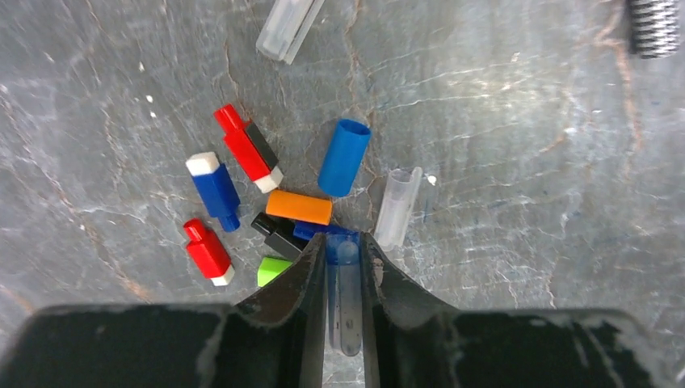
- closer: the surface at [469, 229] or the surface at [431, 111]: the surface at [431, 111]
- distance between the surface at [536, 222] and the surface at [374, 89]: 9.9 cm
- farther target (the surface at [441, 61], the surface at [151, 187]): the surface at [151, 187]
- range to the surface at [306, 255]: 11.5 cm
- range the surface at [306, 255] to the surface at [431, 111]: 7.8 cm
- sensor-to-surface at [374, 89] distance: 14.1 cm
